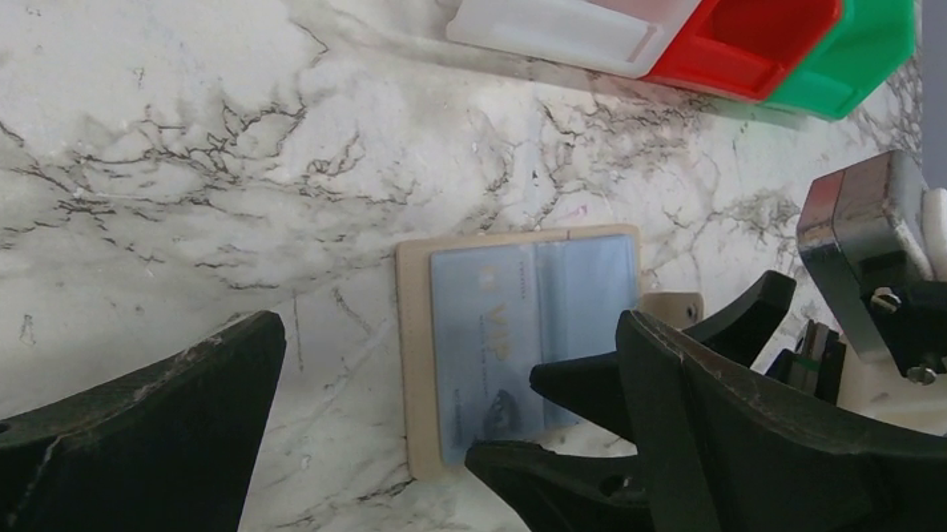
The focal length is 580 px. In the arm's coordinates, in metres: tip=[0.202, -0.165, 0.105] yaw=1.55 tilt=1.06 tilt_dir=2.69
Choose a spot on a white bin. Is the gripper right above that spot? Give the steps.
White bin: at (551, 32)
Where the gripper would land: (316, 309)
Error right in the picture ≈ 0.089 m
Error up in the picture ≈ 0.118 m
Picture right, in the arm's axes = (cos(yaw), sin(yaw)) = (cos(1.55), sin(1.55)) = (0.021, 1.000)
Picture up, in the arm's axes = (-sin(yaw), cos(yaw)) = (-1.000, 0.021)
Move = error right · picture right + error up · picture up = 0.089 · (0.021, 1.000) + 0.118 · (-1.000, 0.021) = (-0.116, 0.091) m
New position = tip + move = (0.202, -0.165) + (-0.116, 0.091) = (0.086, -0.074) m
Distance to move = √((-0.116)² + 0.091²) = 0.147 m
Lined up (within 0.02 m)? 0.147 ≥ 0.02, so no
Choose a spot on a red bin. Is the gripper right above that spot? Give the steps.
Red bin: at (762, 45)
Where the gripper would land: (316, 309)
Error right in the picture ≈ 0.266 m
Error up in the picture ≈ 0.155 m
Picture right, in the arm's axes = (cos(yaw), sin(yaw)) = (cos(1.55), sin(1.55)) = (0.021, 1.000)
Picture up, in the arm's axes = (-sin(yaw), cos(yaw)) = (-1.000, 0.021)
Move = error right · picture right + error up · picture up = 0.266 · (0.021, 1.000) + 0.155 · (-1.000, 0.021) = (-0.149, 0.269) m
New position = tip + move = (0.202, -0.165) + (-0.149, 0.269) = (0.053, 0.104) m
Distance to move = √((-0.149)² + 0.269²) = 0.308 m
Lined up (within 0.02 m)? 0.308 ≥ 0.02, so no
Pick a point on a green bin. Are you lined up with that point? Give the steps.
Green bin: at (869, 45)
Where the gripper would land: (316, 309)
Error right in the picture ≈ 0.377 m
Error up in the picture ≈ 0.175 m
Picture right, in the arm's axes = (cos(yaw), sin(yaw)) = (cos(1.55), sin(1.55)) = (0.021, 1.000)
Picture up, in the arm's axes = (-sin(yaw), cos(yaw)) = (-1.000, 0.021)
Move = error right · picture right + error up · picture up = 0.377 · (0.021, 1.000) + 0.175 · (-1.000, 0.021) = (-0.167, 0.381) m
New position = tip + move = (0.202, -0.165) + (-0.167, 0.381) = (0.035, 0.216) m
Distance to move = √((-0.167)² + 0.381²) = 0.416 m
Lined up (within 0.02 m)? 0.416 ≥ 0.02, so no
